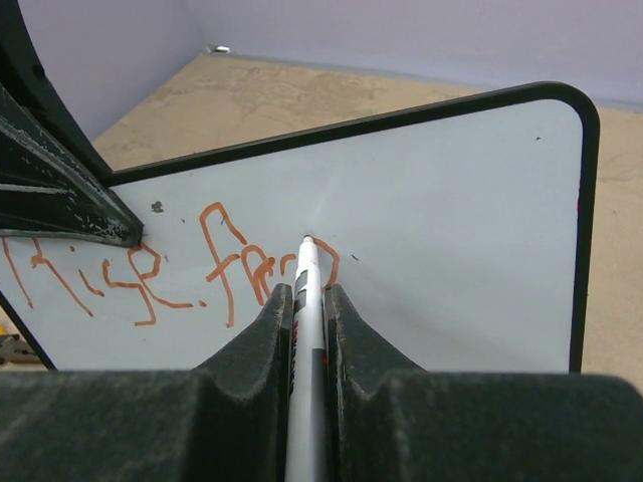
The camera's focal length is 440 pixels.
Prompt: Of the white marker seen at (x=304, y=302) and the spot at (x=144, y=323), which is a longer way from the camera? Tell me briefly.
Response: The spot at (x=144, y=323) is further away.

Prompt: The spot at (x=574, y=152) closer than the spot at (x=468, y=437)?
Response: no

Prompt: Between the white marker seen at (x=304, y=302) and the spot at (x=231, y=45), how far is it (cm)? Tell me briefly.
Response: The distance is about 75.6 cm.

Prompt: how far the spot at (x=574, y=152) from the spot at (x=144, y=323)
I need it in cm. Tell me briefly.
Response: About 21.7 cm apart.

Prompt: Tell me how far into the scene the spot at (x=629, y=264) sits, measured from the camera. I need it in cm. Tell me briefly.
Response: Estimated at 33.8 cm.

Prompt: How distant is the spot at (x=46, y=148) from the spot at (x=468, y=437) (cm)? Tell me briefly.
Response: Roughly 19.4 cm.

